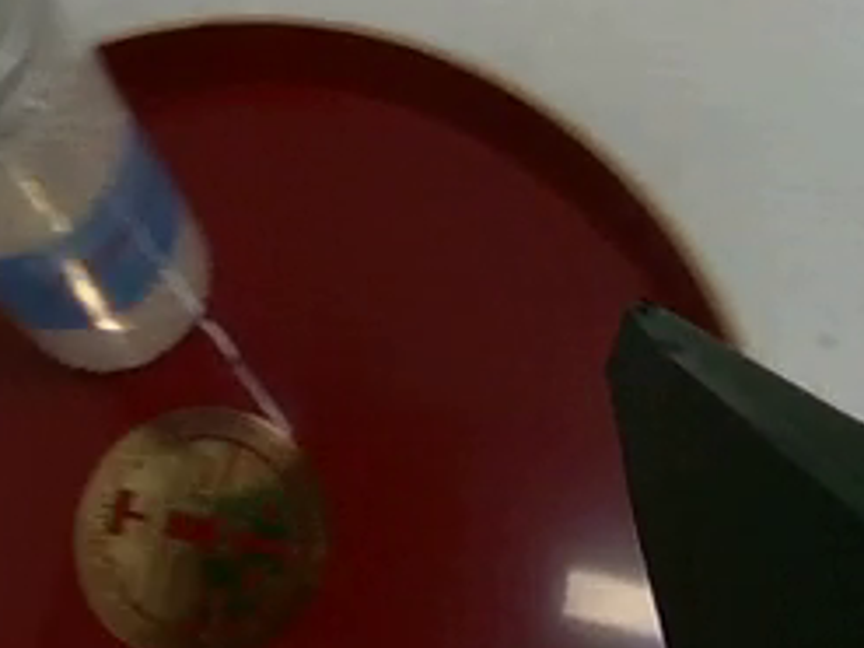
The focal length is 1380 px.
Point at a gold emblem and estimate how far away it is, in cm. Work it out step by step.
Position in the image: (201, 534)
Opposite edges: (75, 566), (323, 504)
Span in pixels = √((323 − 75)² + (566 − 504)²) = 256 px
True span ≈ 7.0 cm
Distance from the camera = focal length × true span / span in pixels = 1380 × 7.0 / 256 = 37.7 cm
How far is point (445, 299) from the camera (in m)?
0.390
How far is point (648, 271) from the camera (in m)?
0.376
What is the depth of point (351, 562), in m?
0.363
